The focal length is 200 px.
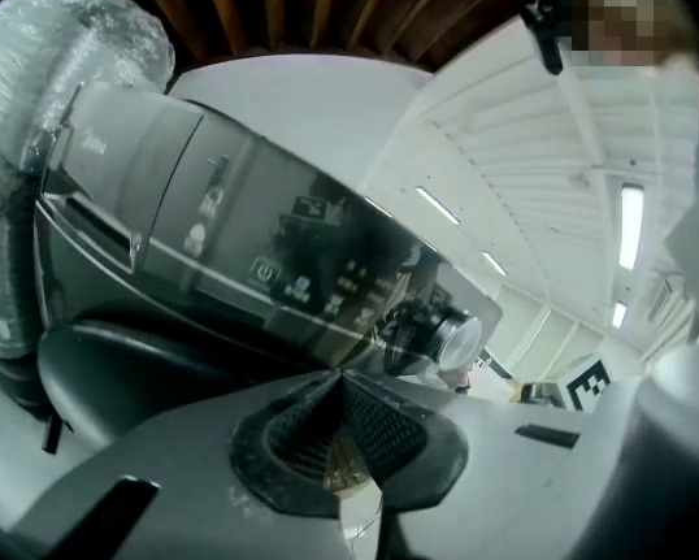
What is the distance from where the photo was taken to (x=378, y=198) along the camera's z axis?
395.0 cm

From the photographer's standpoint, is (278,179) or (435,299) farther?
(435,299)

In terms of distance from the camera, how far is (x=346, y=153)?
4.458 feet

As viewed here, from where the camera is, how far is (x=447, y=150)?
7.126ft

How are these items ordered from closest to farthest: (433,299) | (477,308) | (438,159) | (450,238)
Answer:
1. (433,299)
2. (477,308)
3. (438,159)
4. (450,238)

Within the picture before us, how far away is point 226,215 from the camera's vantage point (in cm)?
10.4

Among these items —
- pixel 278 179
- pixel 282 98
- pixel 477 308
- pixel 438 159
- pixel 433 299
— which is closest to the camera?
pixel 278 179

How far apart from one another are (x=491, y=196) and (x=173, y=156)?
3507 millimetres

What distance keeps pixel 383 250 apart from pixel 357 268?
2.3 cm

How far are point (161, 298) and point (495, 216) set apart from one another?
3.96m

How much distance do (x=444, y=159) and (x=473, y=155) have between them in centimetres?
42.3

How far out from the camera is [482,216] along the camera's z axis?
314.3 centimetres

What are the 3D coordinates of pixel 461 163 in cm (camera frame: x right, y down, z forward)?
(153.3, -156.3, 224.1)

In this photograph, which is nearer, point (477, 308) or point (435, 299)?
point (435, 299)

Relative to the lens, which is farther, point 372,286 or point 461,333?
point 461,333

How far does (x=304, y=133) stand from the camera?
3.946ft

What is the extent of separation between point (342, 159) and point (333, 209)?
153.1 cm

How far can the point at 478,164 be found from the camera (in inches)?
83.97

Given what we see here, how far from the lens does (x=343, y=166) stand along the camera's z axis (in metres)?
1.40

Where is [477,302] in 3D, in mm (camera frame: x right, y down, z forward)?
(135, 23, 190)

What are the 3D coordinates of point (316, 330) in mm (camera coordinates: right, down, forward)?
(-24, 38, 142)

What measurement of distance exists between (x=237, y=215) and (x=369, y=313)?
115 mm

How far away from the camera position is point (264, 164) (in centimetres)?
10.1
